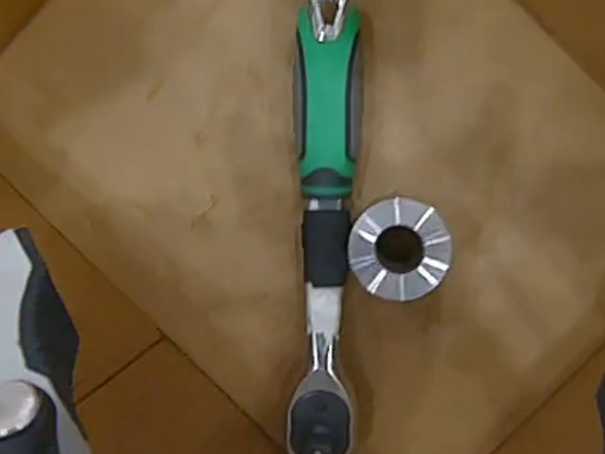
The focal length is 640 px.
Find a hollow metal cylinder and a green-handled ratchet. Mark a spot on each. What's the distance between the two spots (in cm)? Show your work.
Hollow metal cylinder: pixel (397, 244), depth ≈ 25.1 cm
Green-handled ratchet: pixel (327, 31), depth ≈ 26.8 cm
Offset across the image ≈ 9.1 cm
Depth offset = 26.8 - 25.1 = 1.7 cm
Distance = √(offset across the image² + depth offset²) = √(9.1² + 1.7²) = 9.3 cm
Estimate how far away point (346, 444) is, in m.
0.273
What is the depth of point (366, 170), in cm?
29.2
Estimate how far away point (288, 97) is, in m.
0.291
